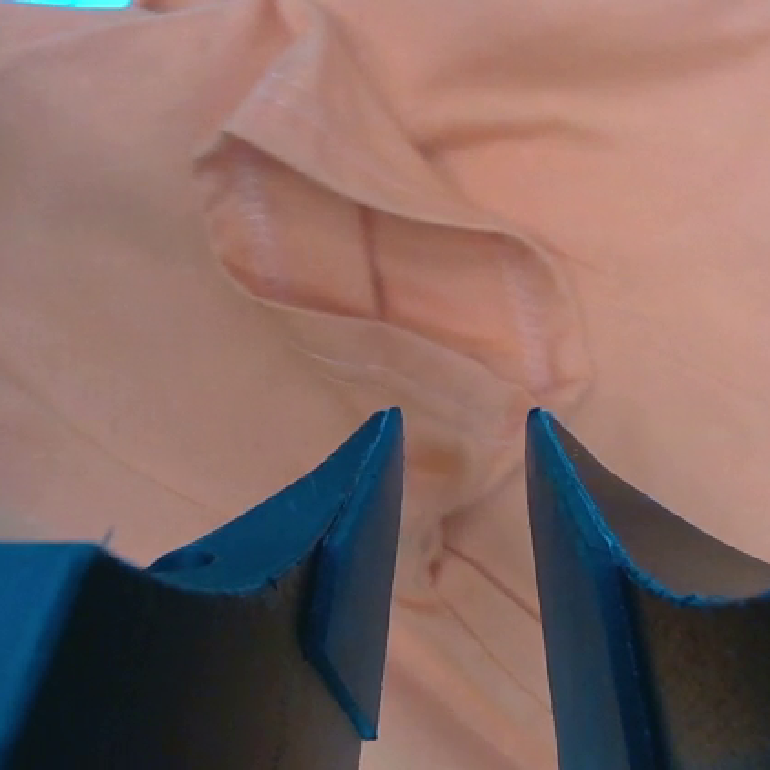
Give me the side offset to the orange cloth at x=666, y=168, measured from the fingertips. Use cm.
6.0 centimeters to the right
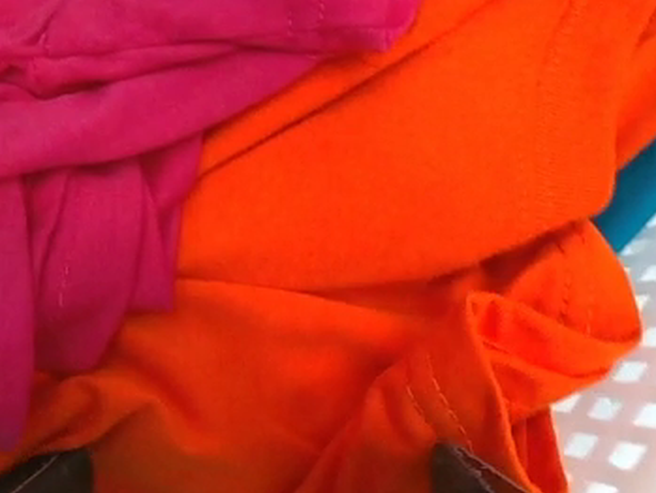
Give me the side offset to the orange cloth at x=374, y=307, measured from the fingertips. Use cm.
2.6 centimeters to the right
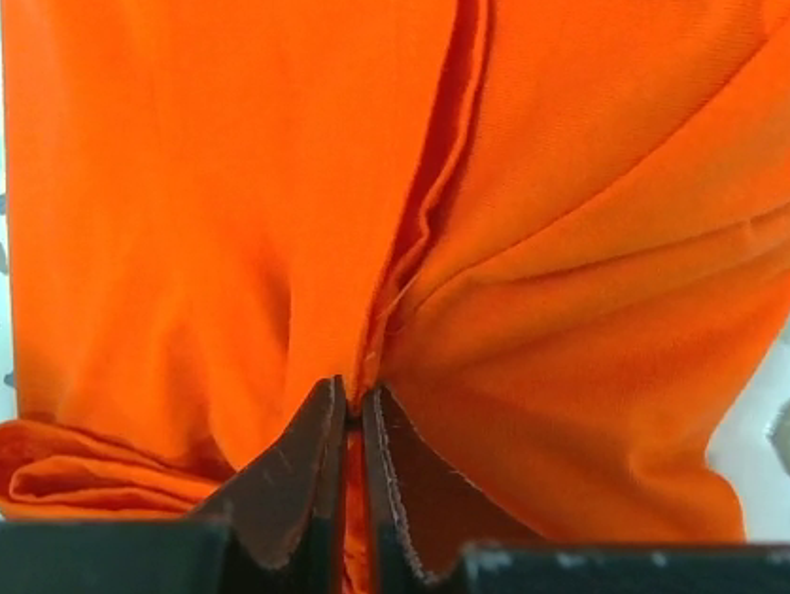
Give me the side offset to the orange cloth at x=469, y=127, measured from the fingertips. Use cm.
2.4 centimeters to the right
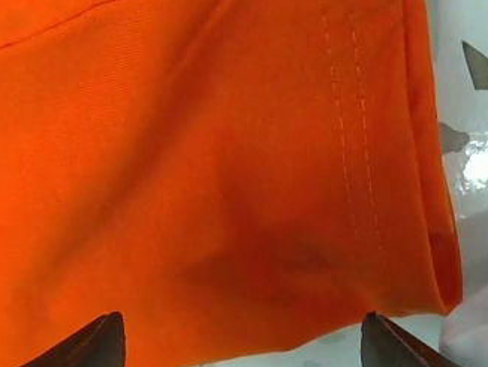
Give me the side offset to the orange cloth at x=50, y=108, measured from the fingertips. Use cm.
4.9 centimeters to the left
